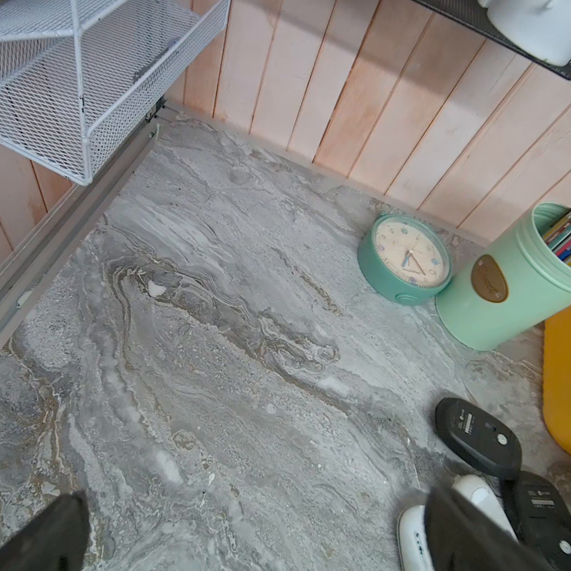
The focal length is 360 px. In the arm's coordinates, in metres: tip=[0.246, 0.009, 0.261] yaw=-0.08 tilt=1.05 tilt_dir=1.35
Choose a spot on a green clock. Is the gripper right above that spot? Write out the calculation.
Green clock: pixel (402, 251)
Spot straight below the gripper: (187, 529)
Error right in the picture ~ 0.253 m
Error up in the picture ~ 0.297 m
Picture right, in the arm's axes = (cos(yaw), sin(yaw)) = (cos(-0.08), sin(-0.08)) = (0.997, -0.080)
Picture up, in the arm's axes = (-sin(yaw), cos(yaw)) = (0.080, 0.997)
Move = error right * picture right + error up * picture up = 0.253 * (0.997, -0.080) + 0.297 * (0.080, 0.997) = (0.276, 0.276) m
Goal = tip + move = (0.246, 0.009) + (0.276, 0.276) = (0.522, 0.285) m
Length of the move = sqrt(0.276**2 + 0.276**2) = 0.390 m
Lined up (within 0.02 m)? 0.390 >= 0.02, so no
